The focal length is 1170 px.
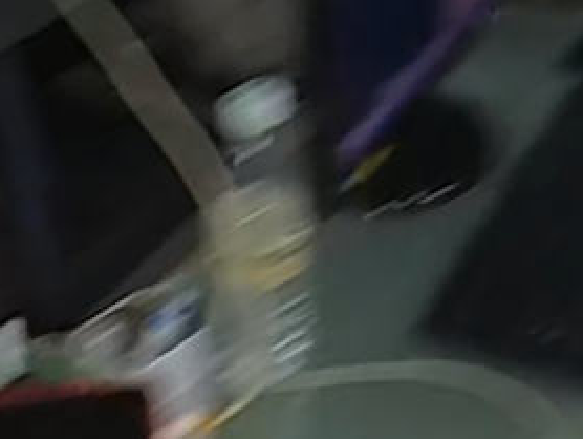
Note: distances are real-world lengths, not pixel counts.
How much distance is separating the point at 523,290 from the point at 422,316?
0.299 feet

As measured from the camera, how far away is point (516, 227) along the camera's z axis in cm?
103.1

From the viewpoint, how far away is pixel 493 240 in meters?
1.033

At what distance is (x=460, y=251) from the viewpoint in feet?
3.391

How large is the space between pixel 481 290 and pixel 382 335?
0.096m

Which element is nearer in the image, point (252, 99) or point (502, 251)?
point (252, 99)

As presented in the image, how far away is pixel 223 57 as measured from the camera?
5.712 ft

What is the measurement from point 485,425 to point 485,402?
0.056 ft

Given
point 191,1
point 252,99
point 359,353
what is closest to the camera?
point 252,99

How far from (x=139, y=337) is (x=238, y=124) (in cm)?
14.7

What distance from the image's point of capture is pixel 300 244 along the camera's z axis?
82.8cm

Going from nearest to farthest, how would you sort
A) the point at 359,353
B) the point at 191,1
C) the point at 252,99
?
the point at 252,99, the point at 359,353, the point at 191,1

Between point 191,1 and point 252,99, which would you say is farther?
point 191,1

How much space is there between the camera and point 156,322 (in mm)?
732

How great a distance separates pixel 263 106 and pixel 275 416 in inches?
10.83

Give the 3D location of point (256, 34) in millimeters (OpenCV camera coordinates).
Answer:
(-46, -256, 1647)

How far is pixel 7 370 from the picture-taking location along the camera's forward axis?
712mm

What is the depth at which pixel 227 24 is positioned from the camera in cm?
169.5

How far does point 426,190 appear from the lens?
110.3 centimetres

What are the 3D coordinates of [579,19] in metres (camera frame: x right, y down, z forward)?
(0.328, -0.228, 1.314)

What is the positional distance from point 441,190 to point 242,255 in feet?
1.074

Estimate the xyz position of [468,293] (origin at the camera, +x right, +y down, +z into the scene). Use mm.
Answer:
(156, 65, 1020)
